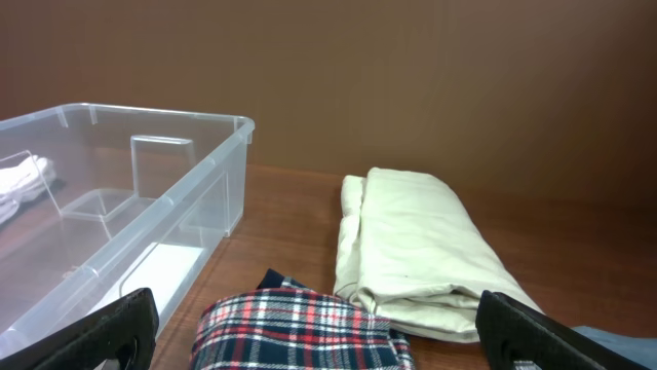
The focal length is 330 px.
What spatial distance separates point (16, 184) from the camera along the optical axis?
382 millimetres

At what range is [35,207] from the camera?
408 mm

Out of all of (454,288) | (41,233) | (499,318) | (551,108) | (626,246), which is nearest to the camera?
(499,318)

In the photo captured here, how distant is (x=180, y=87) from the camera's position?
23.48 inches

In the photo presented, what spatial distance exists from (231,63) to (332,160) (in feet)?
0.797

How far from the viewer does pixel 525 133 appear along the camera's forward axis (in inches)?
21.68

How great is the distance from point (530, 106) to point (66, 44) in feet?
2.637

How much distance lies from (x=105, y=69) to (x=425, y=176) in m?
0.605

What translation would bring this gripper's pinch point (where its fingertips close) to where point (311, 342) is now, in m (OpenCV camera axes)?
(-0.010, 0.084, 0.154)

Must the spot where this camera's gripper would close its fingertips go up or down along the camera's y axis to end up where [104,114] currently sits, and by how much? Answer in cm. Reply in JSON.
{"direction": "up", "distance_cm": 13.1}

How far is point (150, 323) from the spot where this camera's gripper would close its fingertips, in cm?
4.8

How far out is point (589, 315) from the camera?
1.144 ft

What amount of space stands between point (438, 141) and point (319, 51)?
0.251 metres

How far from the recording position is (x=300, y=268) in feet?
1.268

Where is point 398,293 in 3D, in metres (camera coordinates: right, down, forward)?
(0.061, 0.092, 0.278)

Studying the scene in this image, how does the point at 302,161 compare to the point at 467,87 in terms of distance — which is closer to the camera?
the point at 467,87

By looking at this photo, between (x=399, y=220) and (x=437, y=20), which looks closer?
(x=399, y=220)

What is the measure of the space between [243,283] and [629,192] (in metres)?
0.659

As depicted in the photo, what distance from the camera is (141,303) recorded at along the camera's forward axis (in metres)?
0.085

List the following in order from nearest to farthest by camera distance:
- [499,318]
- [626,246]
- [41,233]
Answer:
[499,318] → [41,233] → [626,246]

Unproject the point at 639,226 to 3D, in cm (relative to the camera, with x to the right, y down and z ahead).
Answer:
(49.8, 6.8, 52.4)

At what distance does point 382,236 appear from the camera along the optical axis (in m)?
0.379

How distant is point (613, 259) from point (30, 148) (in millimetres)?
758

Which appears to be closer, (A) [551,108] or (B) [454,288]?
(B) [454,288]

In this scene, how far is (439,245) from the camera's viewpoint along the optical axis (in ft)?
1.224

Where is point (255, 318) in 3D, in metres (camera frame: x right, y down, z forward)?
(-0.054, 0.103, 0.256)

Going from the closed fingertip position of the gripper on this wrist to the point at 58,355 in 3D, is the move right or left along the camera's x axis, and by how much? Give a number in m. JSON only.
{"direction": "left", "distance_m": 0.048}
